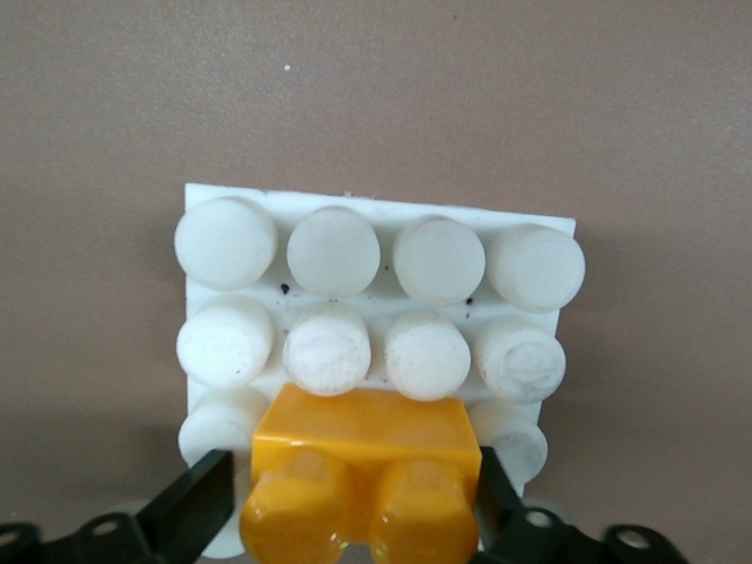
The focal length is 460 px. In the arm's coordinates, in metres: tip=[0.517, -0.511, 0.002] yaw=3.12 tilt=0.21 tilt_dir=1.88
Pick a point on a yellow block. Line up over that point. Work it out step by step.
Yellow block: pixel (364, 477)
Spot straight below the gripper: (351, 459)
Offset right in the image ≈ 0.004 m
Offset up in the image ≈ 0.020 m, ignoring height (the point only appears below the landing spot because of the viewpoint)
Image right, in the arm's axes = (cos(yaw), sin(yaw)) = (cos(3.12), sin(3.12)) = (-1.000, 0.022)
Image up, in the arm's axes = (-sin(yaw), cos(yaw)) = (-0.022, -1.000)
Move = offset right · image right + offset up · image up = 0.004 · (-1.000, 0.022) + 0.020 · (-0.022, -1.000) = (-0.004, -0.020) m
Target = tip + move = (0.517, -0.511) + (-0.004, -0.020) = (0.513, -0.531) m
Length of the move = √((-0.004)² + (-0.020)²) = 0.02040 m
Lined up already (within 0.02 m)? 0.02040 ≥ 0.02, so no
